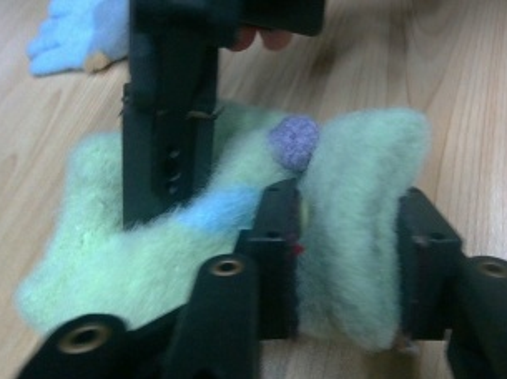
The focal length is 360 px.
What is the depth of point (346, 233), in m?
0.083
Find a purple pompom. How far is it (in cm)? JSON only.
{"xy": [295, 142], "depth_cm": 10.2}
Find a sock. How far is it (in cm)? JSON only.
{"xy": [353, 225], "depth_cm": 8.3}
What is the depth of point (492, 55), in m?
0.142
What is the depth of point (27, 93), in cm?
24.1
